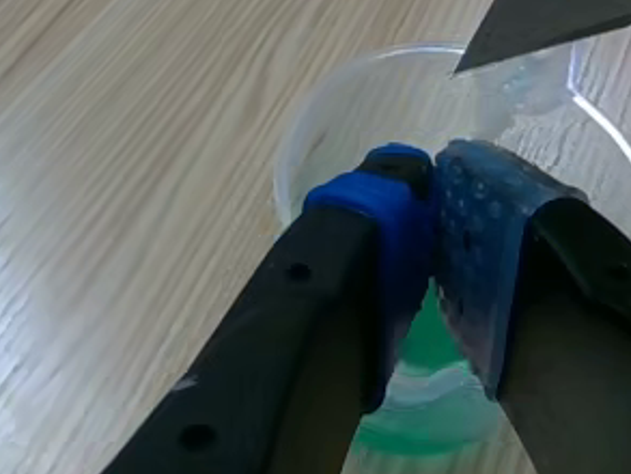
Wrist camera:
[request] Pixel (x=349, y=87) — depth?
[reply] Close to 22.8 cm.
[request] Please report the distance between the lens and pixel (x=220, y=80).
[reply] It's about 31.2 cm away.
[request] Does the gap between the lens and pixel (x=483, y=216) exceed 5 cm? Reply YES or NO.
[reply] YES
